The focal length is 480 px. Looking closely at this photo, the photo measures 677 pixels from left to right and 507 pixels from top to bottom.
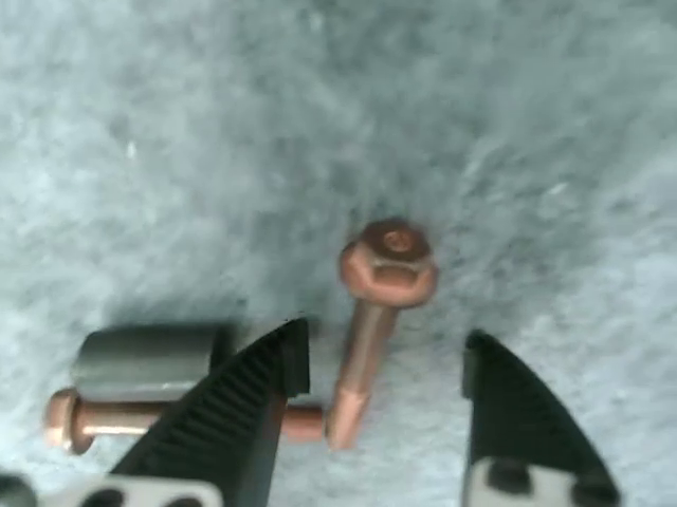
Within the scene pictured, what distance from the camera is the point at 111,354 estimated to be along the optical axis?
115mm

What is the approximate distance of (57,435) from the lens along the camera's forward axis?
118 millimetres

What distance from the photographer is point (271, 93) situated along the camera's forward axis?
0.09 m

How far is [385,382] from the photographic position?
133 mm

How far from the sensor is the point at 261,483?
0.09 metres

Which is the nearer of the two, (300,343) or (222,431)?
(222,431)

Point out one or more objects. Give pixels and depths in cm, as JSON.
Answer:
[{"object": "bolt", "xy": [389, 265], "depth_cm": 9.3}, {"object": "grey sleeve", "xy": [148, 358], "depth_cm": 11.3}, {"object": "grey carpet", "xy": [316, 105], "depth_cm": 8.9}]

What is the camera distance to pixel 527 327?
0.387 ft

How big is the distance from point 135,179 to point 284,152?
32 mm

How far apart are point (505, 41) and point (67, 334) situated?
12.6 cm

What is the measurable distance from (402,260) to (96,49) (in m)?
0.07

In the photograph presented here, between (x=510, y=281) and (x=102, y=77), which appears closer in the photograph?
(x=102, y=77)

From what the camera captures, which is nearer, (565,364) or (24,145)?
(24,145)

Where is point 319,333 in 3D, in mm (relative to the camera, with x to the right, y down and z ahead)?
(-4, 20, 123)

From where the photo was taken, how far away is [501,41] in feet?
0.27

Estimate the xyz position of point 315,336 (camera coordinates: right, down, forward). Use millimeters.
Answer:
(-6, 21, 124)

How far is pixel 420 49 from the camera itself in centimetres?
8.3

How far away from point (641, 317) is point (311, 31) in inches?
3.88
